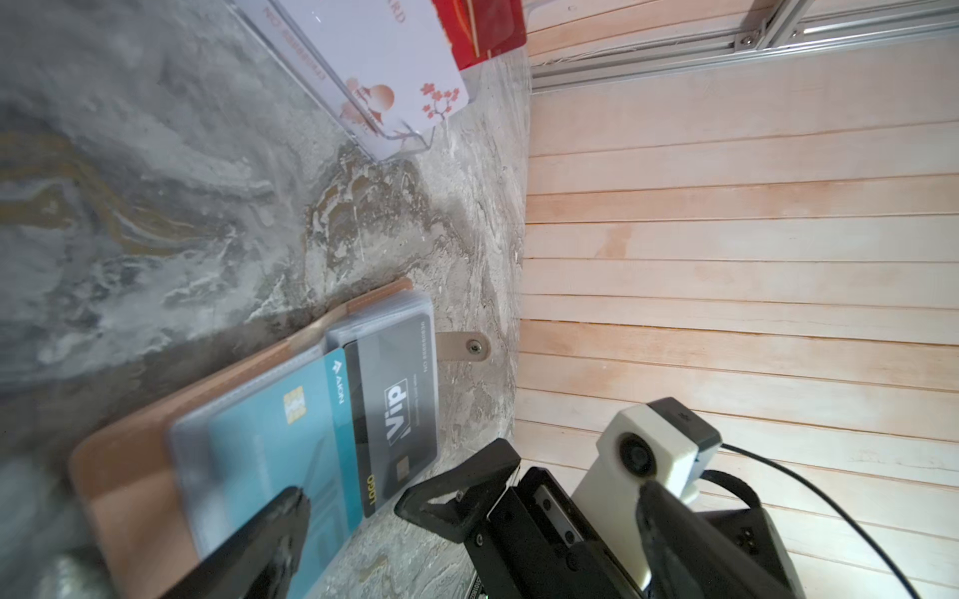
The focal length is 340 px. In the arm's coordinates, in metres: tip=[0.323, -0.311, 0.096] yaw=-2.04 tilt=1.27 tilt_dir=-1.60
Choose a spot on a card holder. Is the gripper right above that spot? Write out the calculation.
Card holder: at (130, 482)
Going straight down, the gripper lands at: (281, 466)
Gap right in the picture ≈ -0.039 m
Gap up in the picture ≈ 0.014 m (measured parallel to the ground, though from here the point appears below the landing spot)
Picture right, in the arm's axes = (cos(yaw), sin(yaw)) = (cos(-2.04), sin(-2.04)) = (-0.452, -0.892)
Picture up, in the arm's axes = (-sin(yaw), cos(yaw)) = (0.892, -0.452)
Move = gap right × picture right + gap up × picture up = -0.039 × (-0.452, -0.892) + 0.014 × (0.892, -0.452) = (0.030, 0.028) m
New position = tip + move = (0.323, -0.311) + (0.030, 0.028) = (0.353, -0.283) m
Length of the move = √(0.030² + 0.028²) = 0.041 m
Lined up (within 0.02 m)? 0.041 ≥ 0.02, so no
